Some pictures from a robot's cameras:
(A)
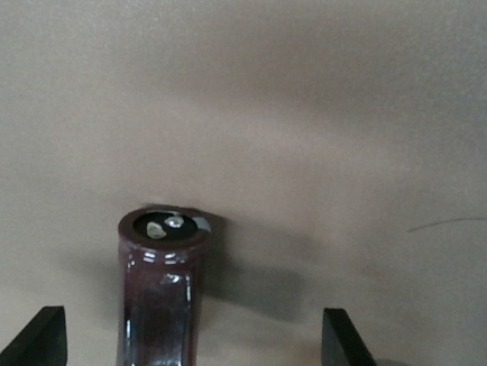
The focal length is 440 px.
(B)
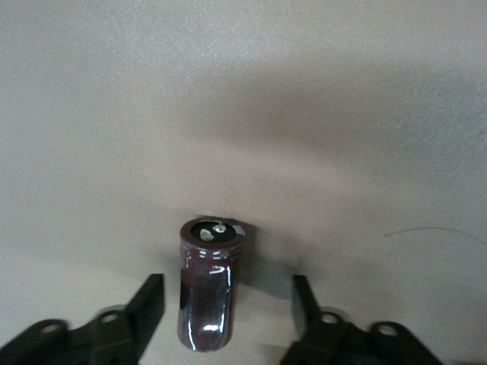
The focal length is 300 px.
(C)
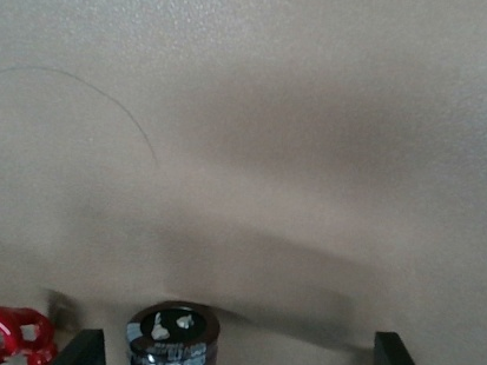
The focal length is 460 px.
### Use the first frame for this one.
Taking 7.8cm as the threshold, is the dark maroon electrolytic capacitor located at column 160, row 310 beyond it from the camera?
Yes

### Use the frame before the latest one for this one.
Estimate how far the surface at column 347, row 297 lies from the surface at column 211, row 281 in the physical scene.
7.4cm

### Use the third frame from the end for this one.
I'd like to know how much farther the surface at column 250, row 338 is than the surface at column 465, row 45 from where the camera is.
4.6cm

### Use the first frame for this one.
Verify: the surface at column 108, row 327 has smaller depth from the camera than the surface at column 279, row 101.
No

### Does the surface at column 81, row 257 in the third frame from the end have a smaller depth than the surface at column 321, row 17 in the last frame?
No

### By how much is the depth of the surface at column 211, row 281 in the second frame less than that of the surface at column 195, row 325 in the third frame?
2.1cm

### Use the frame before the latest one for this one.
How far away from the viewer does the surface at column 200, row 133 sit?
13.7cm

